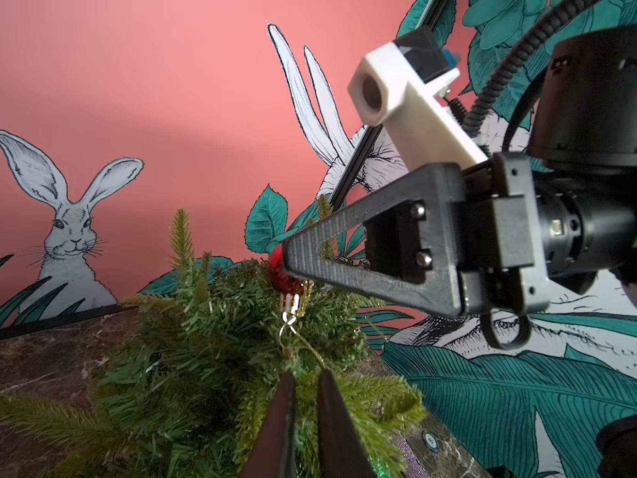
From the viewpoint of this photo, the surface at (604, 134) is 13 cm away.
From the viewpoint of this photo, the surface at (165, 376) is 19 cm away.
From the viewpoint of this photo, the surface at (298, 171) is 73 cm away.
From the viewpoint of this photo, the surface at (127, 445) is 20 cm away.
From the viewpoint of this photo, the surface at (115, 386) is 17 cm away.
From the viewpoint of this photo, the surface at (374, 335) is 87 cm away.
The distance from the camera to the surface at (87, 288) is 48 cm.
